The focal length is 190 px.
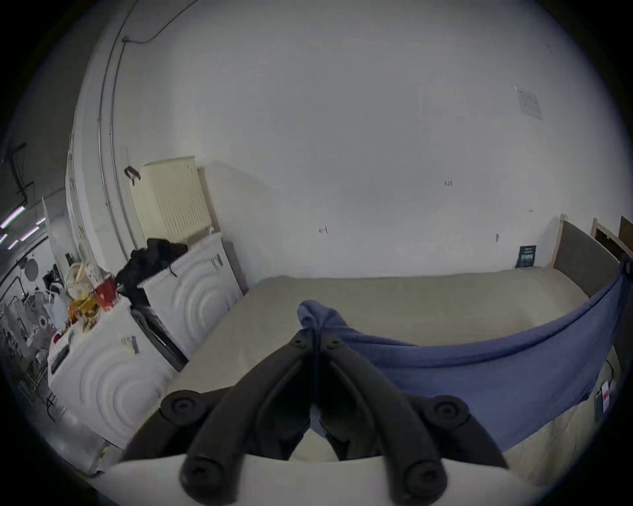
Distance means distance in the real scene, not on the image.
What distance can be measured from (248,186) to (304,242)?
17.49 inches

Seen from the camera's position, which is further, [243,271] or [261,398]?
[243,271]

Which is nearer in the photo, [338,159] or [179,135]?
[338,159]

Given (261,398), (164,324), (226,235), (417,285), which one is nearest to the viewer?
(261,398)

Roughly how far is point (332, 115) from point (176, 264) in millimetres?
977

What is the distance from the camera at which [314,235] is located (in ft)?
3.22

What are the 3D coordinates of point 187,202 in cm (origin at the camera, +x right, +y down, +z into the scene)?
(-71.2, -28.2, 84.7)

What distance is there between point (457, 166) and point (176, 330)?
147.8 centimetres

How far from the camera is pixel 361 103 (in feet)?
2.08

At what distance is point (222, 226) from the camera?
44.10 inches

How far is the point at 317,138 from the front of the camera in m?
0.76

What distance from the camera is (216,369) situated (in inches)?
21.33

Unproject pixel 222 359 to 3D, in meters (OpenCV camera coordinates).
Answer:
(-0.365, 0.406, 0.584)

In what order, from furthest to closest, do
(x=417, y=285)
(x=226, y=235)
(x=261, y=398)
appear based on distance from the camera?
(x=226, y=235), (x=417, y=285), (x=261, y=398)

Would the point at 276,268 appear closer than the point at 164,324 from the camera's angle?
No

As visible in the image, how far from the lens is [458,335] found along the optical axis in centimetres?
49.6

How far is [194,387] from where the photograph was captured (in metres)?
0.46

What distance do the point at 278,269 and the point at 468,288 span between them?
1.06 metres

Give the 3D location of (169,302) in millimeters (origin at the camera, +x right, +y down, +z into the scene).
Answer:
(-647, 214, 635)

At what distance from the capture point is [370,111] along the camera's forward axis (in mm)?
642

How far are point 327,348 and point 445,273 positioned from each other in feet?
3.40

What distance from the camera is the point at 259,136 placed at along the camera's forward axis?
31.79 inches

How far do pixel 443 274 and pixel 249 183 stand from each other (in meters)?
1.17
